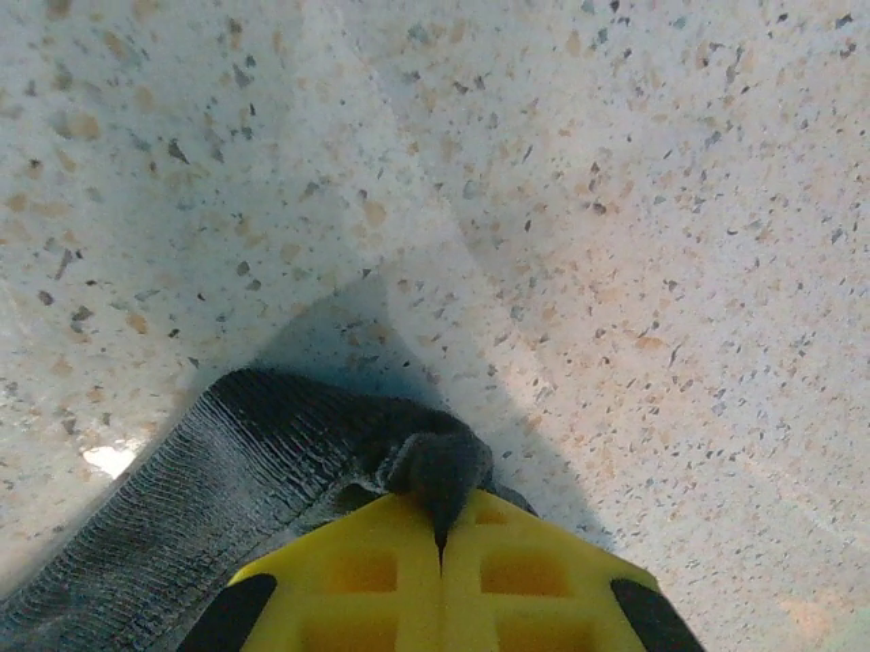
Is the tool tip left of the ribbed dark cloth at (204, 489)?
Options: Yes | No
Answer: No
